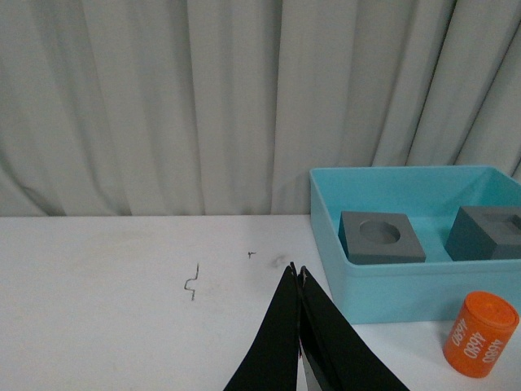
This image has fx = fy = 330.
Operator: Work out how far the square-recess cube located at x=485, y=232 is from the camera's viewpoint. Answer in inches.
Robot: 16.3 inches
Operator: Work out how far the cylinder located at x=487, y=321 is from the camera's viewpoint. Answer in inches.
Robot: 11.9 inches
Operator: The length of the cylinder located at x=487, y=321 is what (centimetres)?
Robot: 9.0 centimetres
